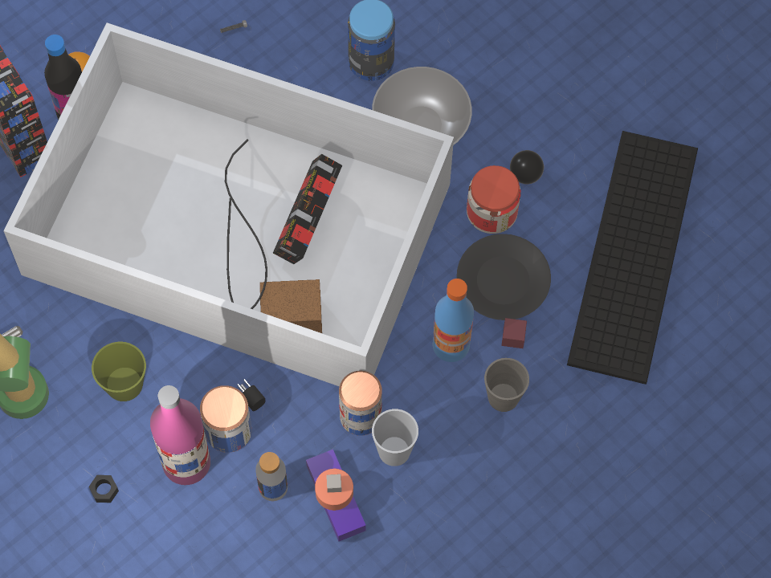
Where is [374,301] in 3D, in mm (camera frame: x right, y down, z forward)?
(-18, 20, 3179)

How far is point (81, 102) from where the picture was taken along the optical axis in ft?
10.37

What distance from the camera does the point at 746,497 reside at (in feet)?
10.02

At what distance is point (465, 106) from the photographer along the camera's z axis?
3282 mm

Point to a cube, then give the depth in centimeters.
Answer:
[514, 333], 312.4 centimeters

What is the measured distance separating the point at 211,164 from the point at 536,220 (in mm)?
551

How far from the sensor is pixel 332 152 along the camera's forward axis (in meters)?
3.29

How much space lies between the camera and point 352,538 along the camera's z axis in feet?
9.92

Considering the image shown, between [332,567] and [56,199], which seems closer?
[332,567]

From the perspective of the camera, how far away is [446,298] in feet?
9.73

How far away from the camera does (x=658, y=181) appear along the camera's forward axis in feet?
10.68

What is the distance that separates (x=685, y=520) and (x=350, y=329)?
611 mm

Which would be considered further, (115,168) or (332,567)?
(115,168)

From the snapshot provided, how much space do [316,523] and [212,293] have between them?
1.387 feet

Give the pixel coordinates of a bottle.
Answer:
(453, 323)

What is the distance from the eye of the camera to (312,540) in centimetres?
302.1

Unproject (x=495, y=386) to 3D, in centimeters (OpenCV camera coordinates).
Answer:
(17.6, 15.5, 312.1)

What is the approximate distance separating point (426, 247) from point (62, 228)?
0.60 metres
